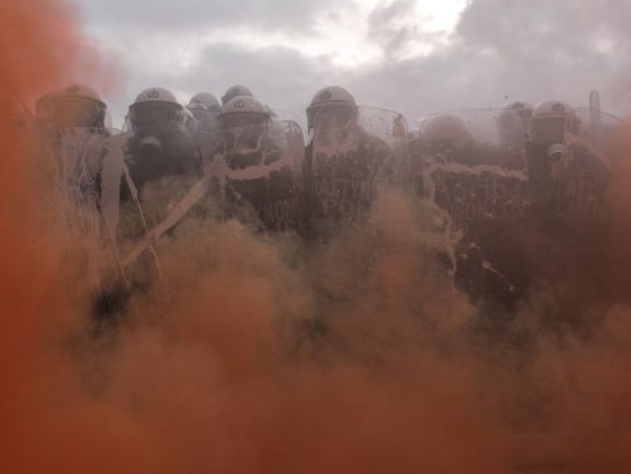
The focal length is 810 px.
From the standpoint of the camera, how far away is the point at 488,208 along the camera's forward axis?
41.9 ft

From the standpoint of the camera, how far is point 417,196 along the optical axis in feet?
42.1

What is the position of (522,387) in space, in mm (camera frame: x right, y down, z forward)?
(2938, 2140, 11609)

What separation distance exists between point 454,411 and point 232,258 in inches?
152

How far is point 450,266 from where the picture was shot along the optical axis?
12.6 m

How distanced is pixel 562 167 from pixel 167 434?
741cm

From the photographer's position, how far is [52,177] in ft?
37.9

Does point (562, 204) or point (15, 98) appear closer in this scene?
point (15, 98)

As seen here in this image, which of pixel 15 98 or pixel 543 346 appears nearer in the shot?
pixel 15 98

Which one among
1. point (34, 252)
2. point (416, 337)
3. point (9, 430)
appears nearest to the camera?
point (9, 430)

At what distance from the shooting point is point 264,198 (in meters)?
12.8

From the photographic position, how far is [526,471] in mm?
9617

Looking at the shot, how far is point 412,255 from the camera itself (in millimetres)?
12504

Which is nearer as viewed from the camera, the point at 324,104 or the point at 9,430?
the point at 9,430

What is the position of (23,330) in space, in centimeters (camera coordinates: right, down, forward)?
(-297, 95, 822)

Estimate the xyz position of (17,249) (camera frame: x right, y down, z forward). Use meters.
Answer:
(-3.12, 0.13, 8.46)

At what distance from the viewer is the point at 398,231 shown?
1258cm

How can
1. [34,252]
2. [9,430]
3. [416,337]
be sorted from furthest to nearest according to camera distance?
1. [416,337]
2. [34,252]
3. [9,430]

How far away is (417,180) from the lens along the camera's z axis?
12.9 metres

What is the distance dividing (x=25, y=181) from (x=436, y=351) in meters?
6.03

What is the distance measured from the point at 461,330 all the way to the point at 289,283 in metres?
2.64

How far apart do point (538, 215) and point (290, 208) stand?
386 cm

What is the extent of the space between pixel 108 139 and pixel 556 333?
7.42 meters
